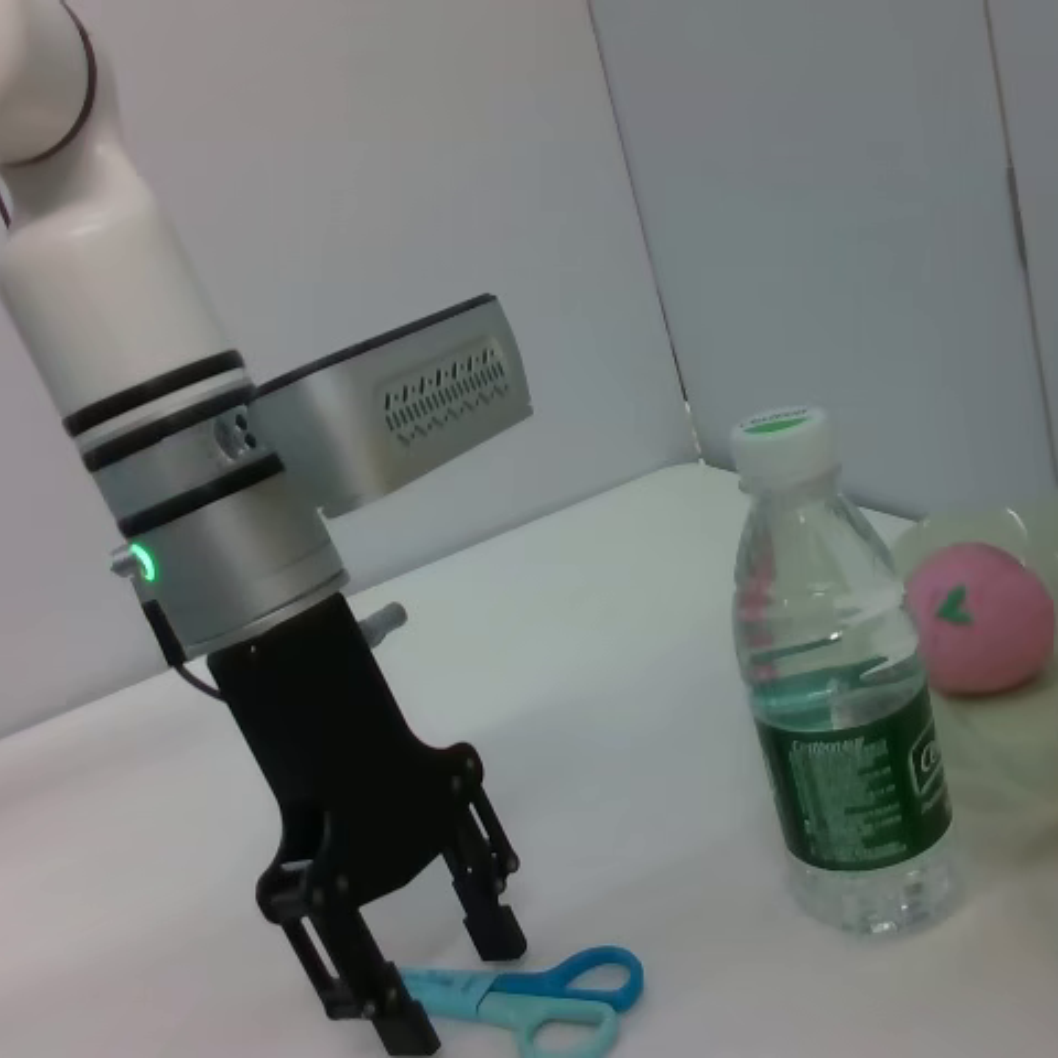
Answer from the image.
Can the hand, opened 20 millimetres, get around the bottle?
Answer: Nope
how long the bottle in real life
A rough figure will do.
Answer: About 183 millimetres
